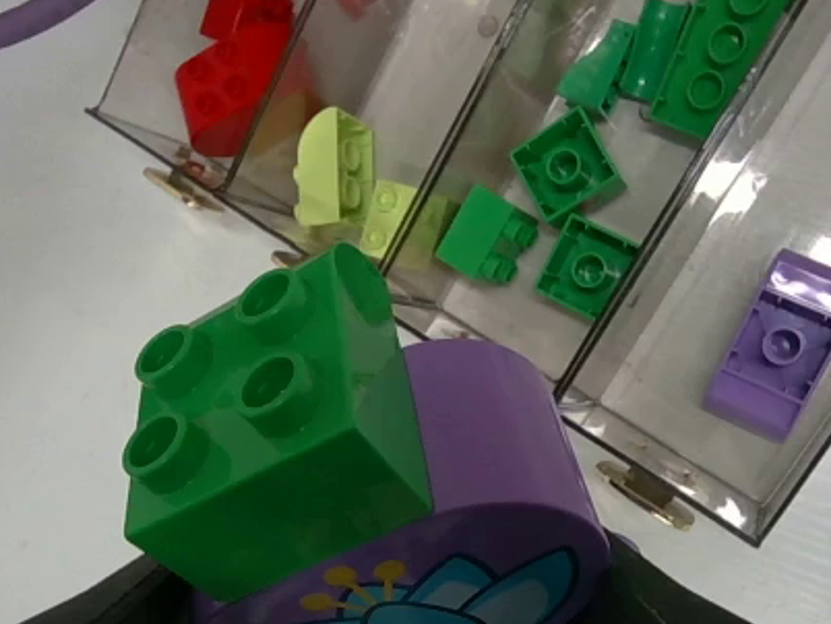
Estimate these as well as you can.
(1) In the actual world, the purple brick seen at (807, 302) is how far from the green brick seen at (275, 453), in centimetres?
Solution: 23.3 cm.
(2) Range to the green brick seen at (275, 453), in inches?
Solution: 3.6 in.
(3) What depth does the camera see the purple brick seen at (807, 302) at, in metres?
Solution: 0.270 m.
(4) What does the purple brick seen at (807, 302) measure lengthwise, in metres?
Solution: 0.061 m.
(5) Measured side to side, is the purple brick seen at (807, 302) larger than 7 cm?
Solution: No.
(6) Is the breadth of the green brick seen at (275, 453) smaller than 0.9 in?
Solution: No.
